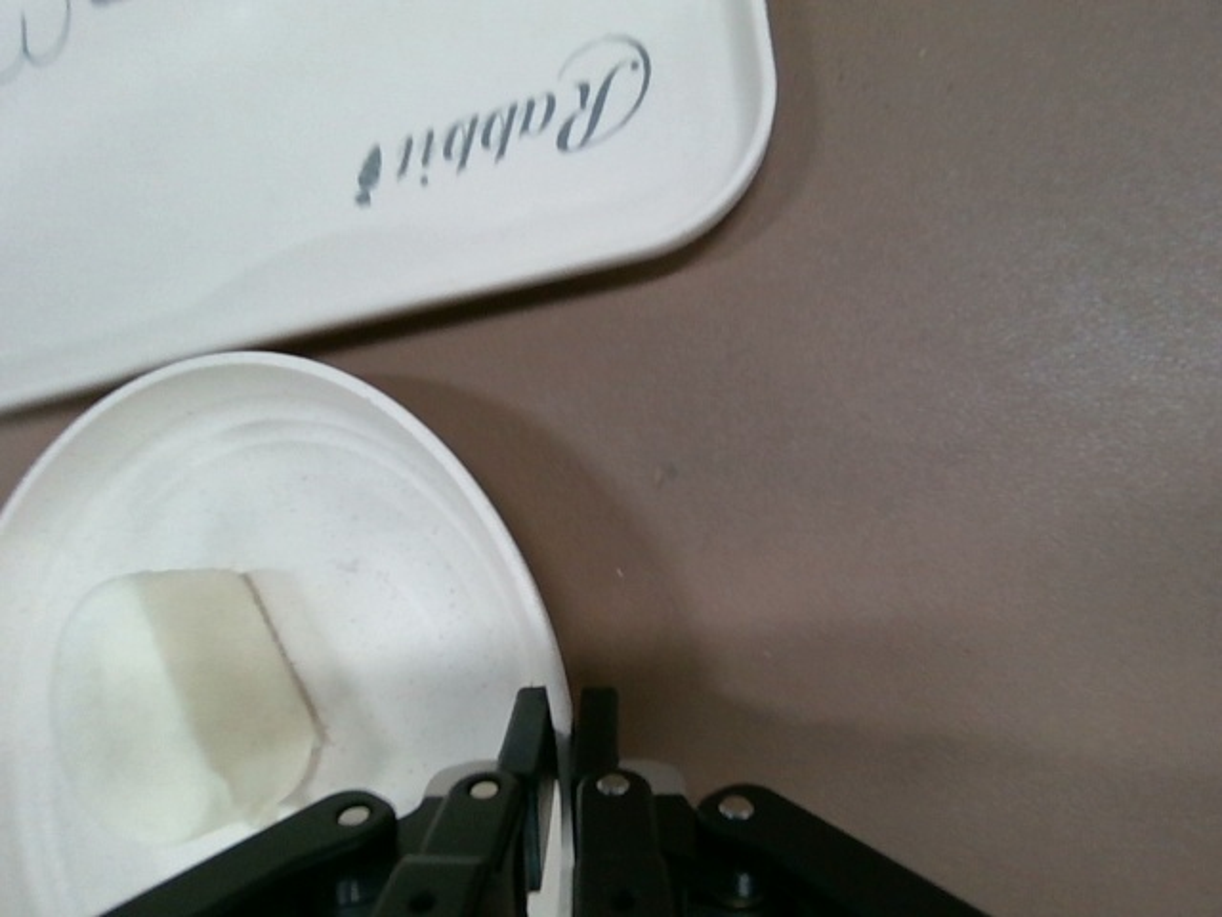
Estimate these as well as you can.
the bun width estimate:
6.3 centimetres.
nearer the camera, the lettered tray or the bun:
The bun.
